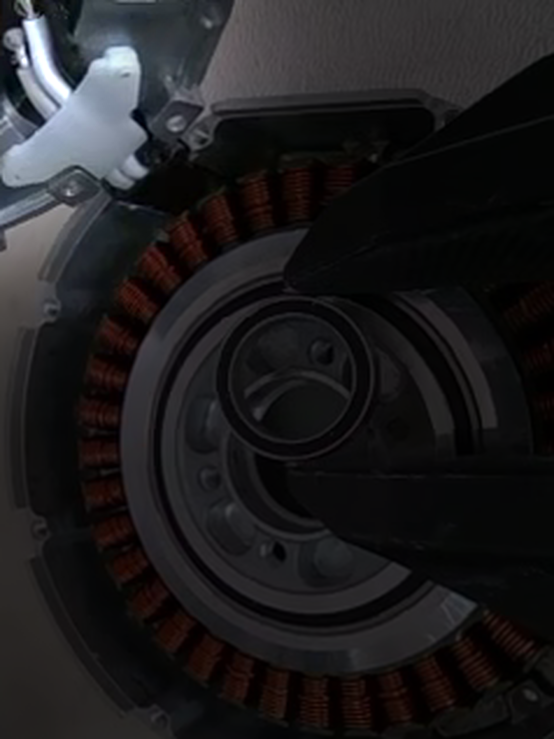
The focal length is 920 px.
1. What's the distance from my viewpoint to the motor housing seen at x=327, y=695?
11.9 cm
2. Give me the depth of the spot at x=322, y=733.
12.0 cm
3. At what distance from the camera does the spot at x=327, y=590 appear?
11.6 cm
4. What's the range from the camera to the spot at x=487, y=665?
10.9 cm
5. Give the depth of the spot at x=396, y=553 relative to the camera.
7.9 cm
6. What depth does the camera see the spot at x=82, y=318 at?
13.6 cm
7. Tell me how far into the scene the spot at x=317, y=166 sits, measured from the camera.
11.8 cm
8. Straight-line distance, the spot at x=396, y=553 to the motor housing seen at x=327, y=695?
4.8 cm
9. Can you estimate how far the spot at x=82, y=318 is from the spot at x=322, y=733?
6.9 cm
